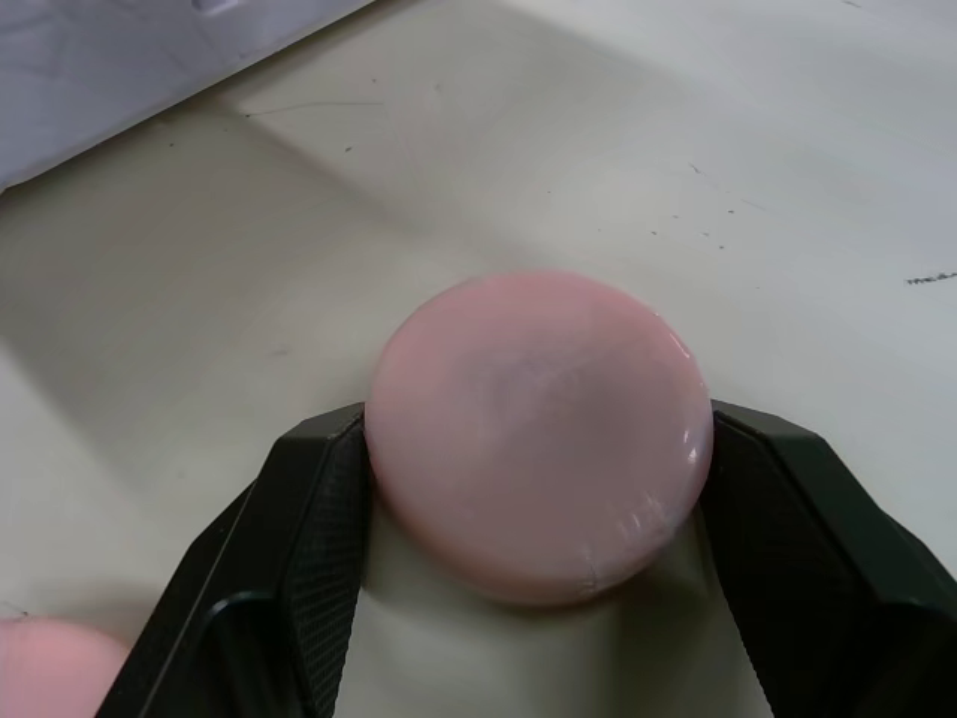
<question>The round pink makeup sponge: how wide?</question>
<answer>49 mm</answer>
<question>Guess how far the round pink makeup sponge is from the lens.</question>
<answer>82 mm</answer>
